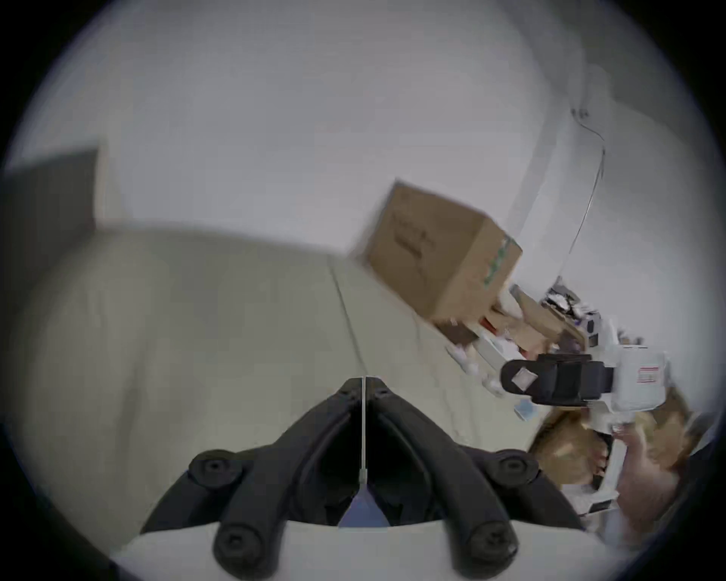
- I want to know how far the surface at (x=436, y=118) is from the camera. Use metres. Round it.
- Around 0.94 m.
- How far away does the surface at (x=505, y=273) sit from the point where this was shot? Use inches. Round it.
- About 38 in.
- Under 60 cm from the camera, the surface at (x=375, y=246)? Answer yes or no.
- No.
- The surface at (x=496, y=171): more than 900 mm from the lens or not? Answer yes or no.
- Yes.
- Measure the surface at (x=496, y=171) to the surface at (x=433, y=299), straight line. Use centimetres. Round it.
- It's about 138 cm.
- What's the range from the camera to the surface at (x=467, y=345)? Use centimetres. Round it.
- The depth is 83 cm.
